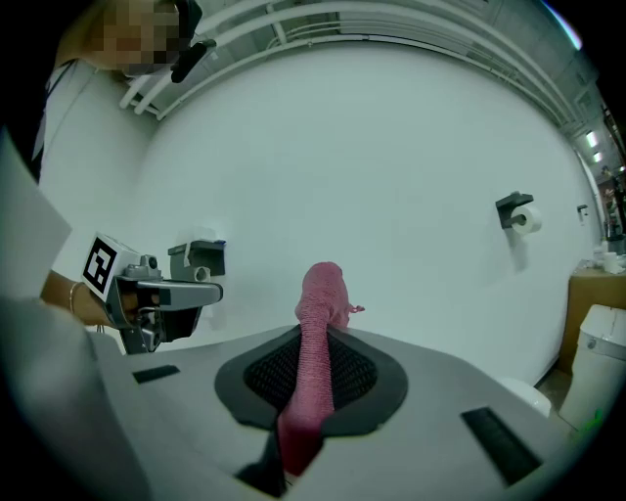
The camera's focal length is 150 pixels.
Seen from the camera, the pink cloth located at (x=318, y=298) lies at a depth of 4 inches.
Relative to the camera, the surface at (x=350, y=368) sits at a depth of 3 inches.
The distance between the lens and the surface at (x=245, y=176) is 18 inches.
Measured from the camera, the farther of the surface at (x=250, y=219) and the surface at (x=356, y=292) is the surface at (x=250, y=219).
